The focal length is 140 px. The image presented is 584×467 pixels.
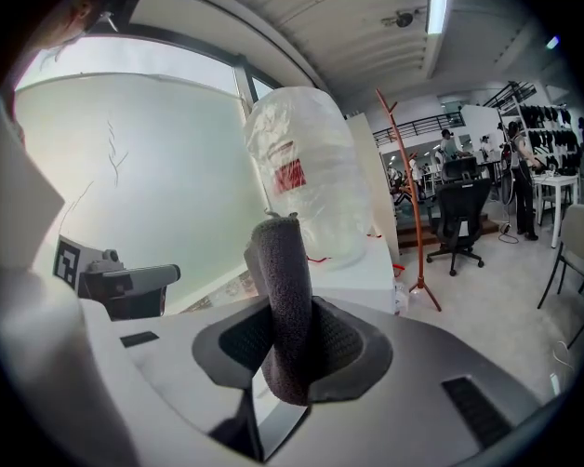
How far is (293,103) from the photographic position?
0.239 meters

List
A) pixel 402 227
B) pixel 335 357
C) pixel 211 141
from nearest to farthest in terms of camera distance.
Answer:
pixel 335 357 < pixel 211 141 < pixel 402 227

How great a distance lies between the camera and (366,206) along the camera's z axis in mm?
299

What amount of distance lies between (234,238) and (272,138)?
23.20 inches

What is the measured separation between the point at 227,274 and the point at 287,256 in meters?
0.700

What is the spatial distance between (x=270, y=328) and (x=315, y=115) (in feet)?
1.166

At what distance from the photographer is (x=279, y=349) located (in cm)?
8.6

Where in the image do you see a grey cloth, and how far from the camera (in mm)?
(282, 273), 87 mm

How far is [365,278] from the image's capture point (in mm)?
286

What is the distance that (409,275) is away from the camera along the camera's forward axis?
1.286 meters

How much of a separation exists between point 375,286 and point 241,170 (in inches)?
35.95

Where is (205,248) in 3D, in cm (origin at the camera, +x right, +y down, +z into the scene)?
(-40.7, 7.4, 60.8)

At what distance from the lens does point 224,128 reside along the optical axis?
736 millimetres

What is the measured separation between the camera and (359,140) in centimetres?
127.9

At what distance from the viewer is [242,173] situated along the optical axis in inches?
32.74

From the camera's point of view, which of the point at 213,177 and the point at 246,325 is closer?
the point at 246,325

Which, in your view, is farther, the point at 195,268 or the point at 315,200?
the point at 195,268

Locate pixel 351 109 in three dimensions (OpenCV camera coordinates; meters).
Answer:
(1.154, -2.393, 2.046)
